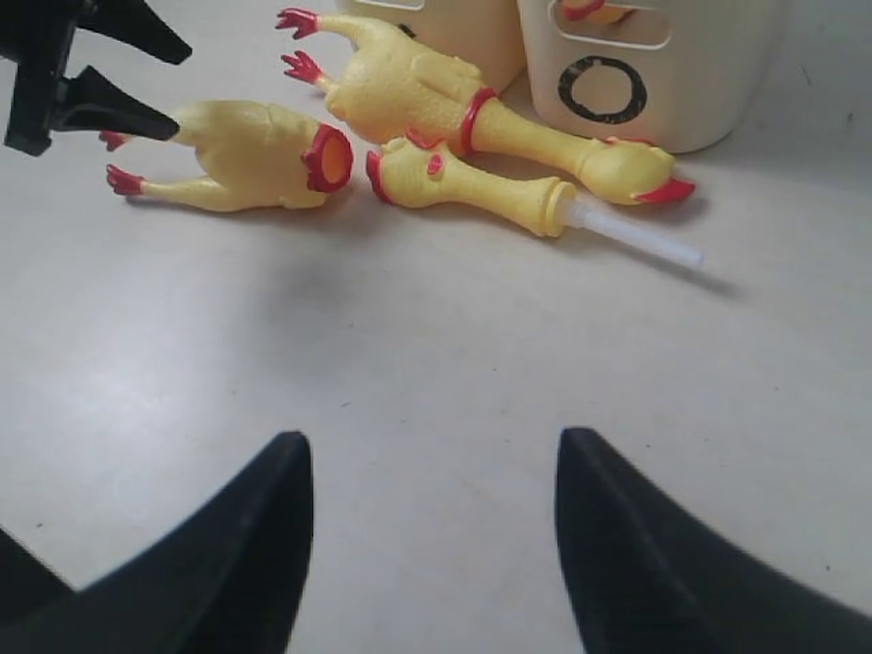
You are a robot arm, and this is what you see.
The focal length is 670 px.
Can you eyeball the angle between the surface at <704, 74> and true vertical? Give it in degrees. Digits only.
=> 6
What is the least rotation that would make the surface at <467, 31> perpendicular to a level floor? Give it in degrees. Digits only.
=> 5
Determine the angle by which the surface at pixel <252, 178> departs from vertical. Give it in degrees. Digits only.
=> 10
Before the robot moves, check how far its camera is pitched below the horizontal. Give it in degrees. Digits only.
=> 53
